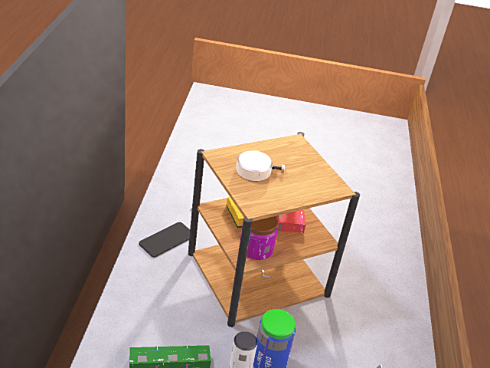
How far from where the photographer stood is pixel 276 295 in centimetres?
172.2

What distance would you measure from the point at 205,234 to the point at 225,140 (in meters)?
0.501

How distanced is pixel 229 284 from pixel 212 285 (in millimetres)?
46

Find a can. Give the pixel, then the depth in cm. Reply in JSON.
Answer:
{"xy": [254, 165], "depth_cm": 152.5}

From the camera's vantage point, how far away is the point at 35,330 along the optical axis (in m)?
2.095

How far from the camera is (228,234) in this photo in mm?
1632

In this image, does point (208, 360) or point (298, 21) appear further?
point (298, 21)

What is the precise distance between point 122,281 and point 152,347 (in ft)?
0.852

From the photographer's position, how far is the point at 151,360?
148.0cm

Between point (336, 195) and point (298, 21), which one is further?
point (298, 21)

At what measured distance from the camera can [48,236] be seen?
2056 mm

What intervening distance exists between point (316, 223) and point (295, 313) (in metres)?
0.244

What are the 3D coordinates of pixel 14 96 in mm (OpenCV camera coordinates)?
(-574, -216, 1604)

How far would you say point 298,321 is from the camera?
1.674m

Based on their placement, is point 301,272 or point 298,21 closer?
point 301,272

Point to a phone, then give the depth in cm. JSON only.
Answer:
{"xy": [165, 239], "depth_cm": 184.4}

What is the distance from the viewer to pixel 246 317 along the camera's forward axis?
5.424ft

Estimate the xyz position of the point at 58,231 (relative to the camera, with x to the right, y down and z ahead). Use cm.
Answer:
(-62.1, 15.9, 214.8)

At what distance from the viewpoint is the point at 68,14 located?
1874mm
